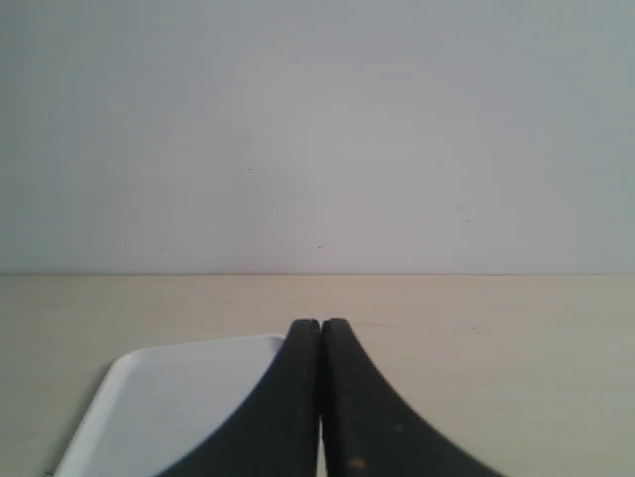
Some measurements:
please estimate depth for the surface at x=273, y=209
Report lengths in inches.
28.0in
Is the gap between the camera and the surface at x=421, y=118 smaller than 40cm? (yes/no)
no
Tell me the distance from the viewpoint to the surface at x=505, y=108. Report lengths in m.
0.622m
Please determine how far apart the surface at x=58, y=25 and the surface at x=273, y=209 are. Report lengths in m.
0.367m
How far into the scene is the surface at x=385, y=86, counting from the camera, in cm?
62.6cm
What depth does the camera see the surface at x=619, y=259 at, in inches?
27.0in
